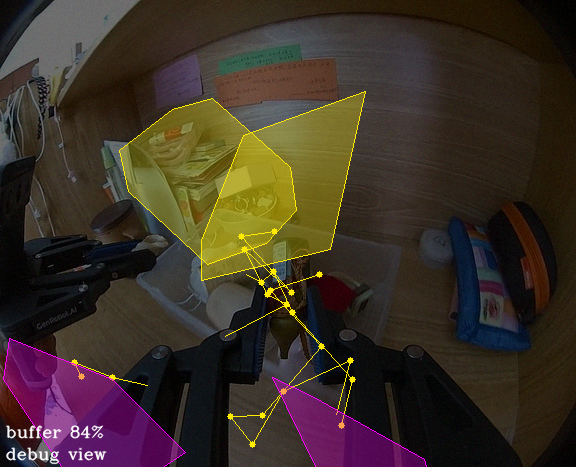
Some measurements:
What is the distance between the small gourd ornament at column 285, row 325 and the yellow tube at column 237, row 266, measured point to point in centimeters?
~15.1 cm
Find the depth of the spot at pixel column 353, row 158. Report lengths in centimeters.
~30.0 cm
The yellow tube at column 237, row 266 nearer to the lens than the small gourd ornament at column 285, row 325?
No
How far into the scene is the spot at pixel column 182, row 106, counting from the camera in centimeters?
~35.2 cm
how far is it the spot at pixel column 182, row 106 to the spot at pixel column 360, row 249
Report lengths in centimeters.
~41.6 cm
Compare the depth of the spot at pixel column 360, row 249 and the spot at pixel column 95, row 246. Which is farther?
The spot at pixel column 360, row 249
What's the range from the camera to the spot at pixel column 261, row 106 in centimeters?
~30.3 cm
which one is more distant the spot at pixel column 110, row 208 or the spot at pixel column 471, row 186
The spot at pixel column 110, row 208
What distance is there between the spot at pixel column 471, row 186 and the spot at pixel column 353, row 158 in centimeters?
~18.9 cm
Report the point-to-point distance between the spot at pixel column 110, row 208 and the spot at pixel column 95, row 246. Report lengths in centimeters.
~22.2 cm
